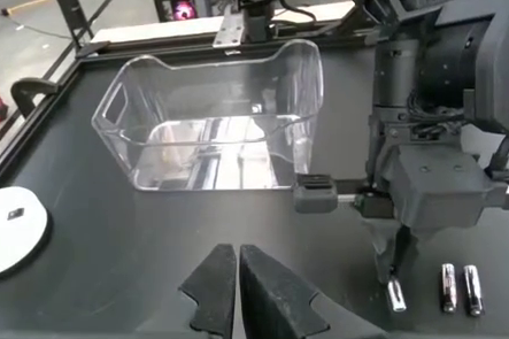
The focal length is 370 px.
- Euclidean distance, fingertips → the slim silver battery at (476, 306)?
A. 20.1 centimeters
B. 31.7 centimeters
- B
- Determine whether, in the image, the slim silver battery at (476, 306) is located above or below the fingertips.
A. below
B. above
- A
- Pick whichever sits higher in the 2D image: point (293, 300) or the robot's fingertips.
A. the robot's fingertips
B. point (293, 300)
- A
